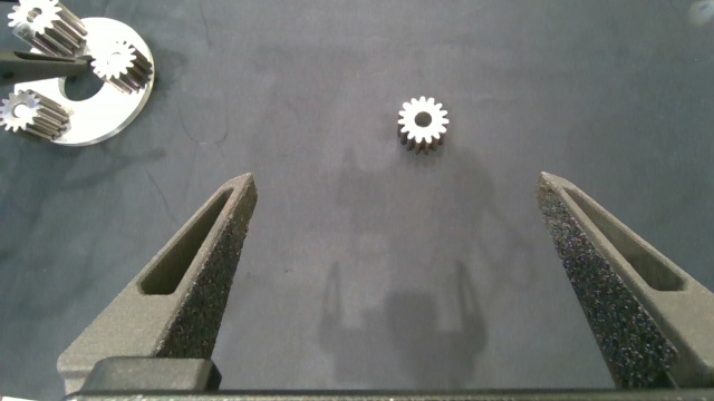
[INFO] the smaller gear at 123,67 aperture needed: 4.0 centimetres
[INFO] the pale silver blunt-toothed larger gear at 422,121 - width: 4.1 centimetres
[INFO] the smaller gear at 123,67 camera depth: 32.4 centimetres
